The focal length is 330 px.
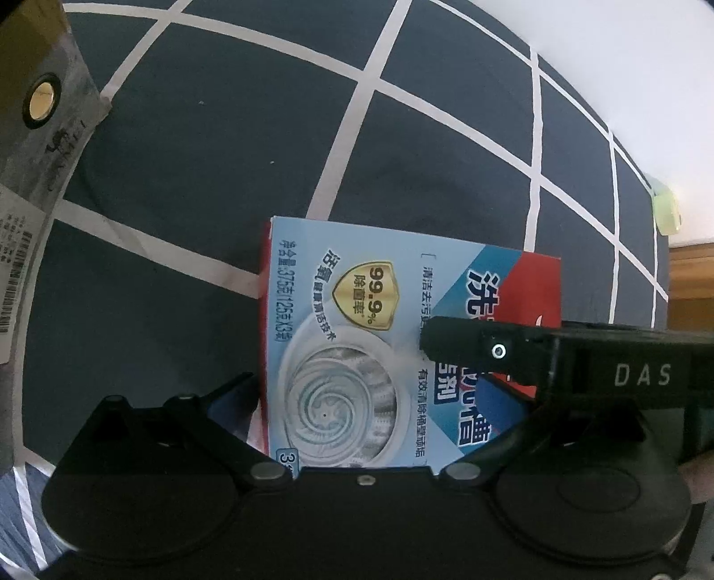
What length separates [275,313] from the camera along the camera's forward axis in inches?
4.94

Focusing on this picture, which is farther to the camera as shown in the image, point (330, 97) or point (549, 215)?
point (549, 215)

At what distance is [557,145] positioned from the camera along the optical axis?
0.244 metres

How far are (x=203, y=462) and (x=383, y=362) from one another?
8.9 centimetres

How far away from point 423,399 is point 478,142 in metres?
0.179

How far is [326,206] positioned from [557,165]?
0.222m

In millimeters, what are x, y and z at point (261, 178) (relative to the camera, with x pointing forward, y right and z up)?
(157, -49, 57)

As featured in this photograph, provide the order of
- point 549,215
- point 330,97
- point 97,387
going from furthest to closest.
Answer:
point 549,215, point 330,97, point 97,387

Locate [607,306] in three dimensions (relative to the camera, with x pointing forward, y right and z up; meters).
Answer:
(0.266, 0.257, -0.016)

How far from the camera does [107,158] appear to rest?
5.01 inches

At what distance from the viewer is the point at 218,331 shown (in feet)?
0.487

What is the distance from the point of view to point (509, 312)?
0.155 m

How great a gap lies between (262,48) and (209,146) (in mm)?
77

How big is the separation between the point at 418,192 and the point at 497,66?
17.0cm

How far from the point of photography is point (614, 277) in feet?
0.897

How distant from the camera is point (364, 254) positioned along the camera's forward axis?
137 millimetres

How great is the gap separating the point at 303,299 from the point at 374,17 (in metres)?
0.218

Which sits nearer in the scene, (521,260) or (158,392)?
(158,392)

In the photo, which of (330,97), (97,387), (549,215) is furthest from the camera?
(549,215)

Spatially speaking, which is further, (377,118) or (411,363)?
(377,118)

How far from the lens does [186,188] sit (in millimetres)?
144

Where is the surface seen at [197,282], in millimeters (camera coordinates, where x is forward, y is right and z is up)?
(146, -77, 4)

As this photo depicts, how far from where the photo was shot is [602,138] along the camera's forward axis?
0.283 m
